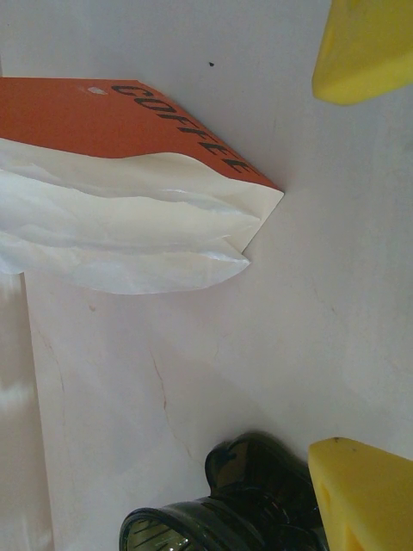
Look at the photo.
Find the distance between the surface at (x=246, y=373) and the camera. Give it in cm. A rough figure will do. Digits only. 21
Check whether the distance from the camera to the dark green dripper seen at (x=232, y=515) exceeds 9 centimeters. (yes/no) yes
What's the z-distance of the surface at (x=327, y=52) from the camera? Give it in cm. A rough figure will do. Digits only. 8
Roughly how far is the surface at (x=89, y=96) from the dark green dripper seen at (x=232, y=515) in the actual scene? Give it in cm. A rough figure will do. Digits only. 22
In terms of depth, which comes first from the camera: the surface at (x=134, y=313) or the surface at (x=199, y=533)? surface at (x=199, y=533)
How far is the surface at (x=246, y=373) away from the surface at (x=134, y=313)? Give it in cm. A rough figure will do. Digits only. 11
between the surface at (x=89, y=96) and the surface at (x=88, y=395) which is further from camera surface at (x=88, y=395)
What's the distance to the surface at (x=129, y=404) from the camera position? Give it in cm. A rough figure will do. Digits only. 30
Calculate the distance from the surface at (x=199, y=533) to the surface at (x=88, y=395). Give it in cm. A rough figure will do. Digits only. 23
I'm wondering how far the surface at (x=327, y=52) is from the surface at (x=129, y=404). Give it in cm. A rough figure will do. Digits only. 30
